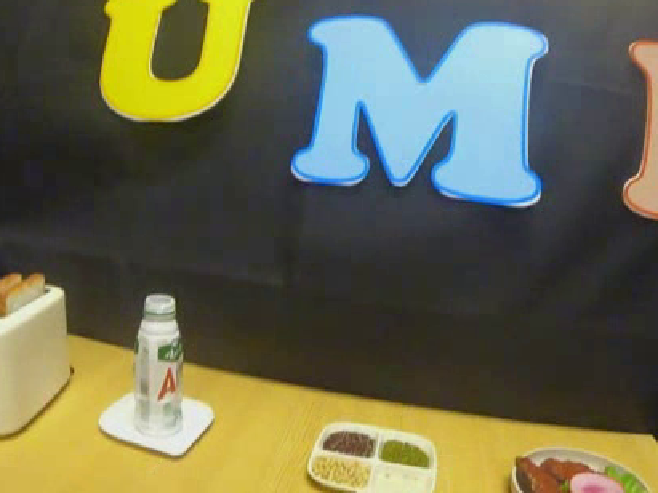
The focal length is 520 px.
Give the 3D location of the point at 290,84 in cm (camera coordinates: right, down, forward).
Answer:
(-5.1, -27.0, 72.4)

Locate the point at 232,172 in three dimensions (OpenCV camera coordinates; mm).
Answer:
(-139, -129, 761)

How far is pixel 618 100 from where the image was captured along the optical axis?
631mm

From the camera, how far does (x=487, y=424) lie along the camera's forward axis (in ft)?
2.31

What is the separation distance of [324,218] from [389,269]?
0.12 m

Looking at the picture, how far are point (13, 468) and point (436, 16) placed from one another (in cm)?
85.1

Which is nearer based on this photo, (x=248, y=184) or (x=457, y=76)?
(x=457, y=76)

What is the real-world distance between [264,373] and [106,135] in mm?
522

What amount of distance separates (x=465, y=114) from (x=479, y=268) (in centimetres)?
24.1

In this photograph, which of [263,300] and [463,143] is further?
[263,300]

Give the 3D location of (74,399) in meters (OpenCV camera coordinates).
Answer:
(-0.357, 0.237, 0.644)

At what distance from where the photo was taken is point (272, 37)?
721mm

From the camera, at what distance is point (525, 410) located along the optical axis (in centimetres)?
72.9

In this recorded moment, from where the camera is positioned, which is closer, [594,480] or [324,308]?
[594,480]

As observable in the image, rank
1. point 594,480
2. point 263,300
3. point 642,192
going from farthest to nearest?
point 263,300 → point 642,192 → point 594,480

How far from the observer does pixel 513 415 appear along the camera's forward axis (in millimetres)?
735

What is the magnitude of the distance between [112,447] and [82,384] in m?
0.18

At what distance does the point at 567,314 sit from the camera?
0.69 meters

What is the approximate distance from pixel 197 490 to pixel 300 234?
1.390 feet

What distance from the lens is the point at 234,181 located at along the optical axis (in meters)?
0.76

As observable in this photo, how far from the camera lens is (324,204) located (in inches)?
29.06

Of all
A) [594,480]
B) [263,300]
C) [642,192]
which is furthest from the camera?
[263,300]

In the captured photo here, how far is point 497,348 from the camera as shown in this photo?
2.365ft
